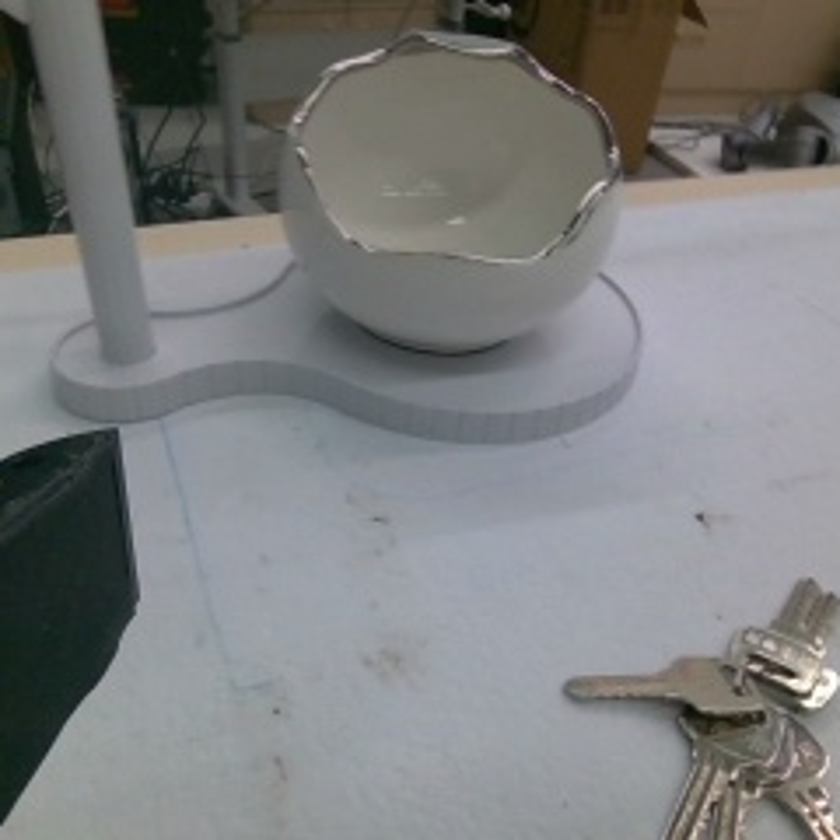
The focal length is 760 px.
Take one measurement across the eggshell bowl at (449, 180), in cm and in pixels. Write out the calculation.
Physical size ≈ 12.3 cm
Opposite edges: (281, 192), (617, 192)
Apparent size = 617 − 281 = 336 px
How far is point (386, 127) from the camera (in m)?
0.326
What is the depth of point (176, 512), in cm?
24.9
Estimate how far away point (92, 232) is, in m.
0.263
